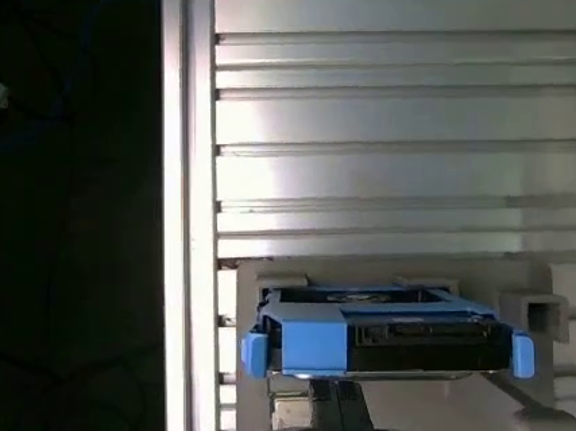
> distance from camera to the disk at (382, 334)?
0.218m
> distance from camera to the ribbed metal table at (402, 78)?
0.376m
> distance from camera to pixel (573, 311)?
0.372m
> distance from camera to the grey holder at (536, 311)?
0.347m
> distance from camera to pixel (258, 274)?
0.363m
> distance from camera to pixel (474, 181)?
0.374m
